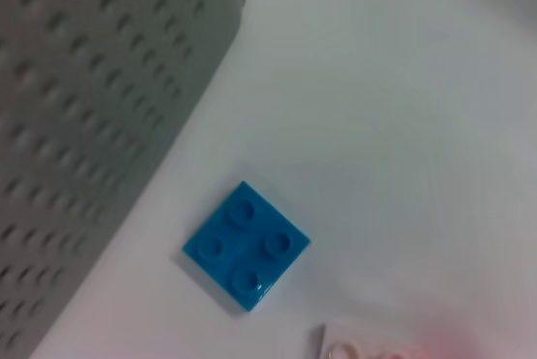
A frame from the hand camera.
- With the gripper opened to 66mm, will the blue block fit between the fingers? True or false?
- True
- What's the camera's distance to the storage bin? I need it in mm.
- 120mm from the camera.
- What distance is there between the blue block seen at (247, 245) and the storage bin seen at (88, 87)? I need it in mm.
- Just about 94mm.
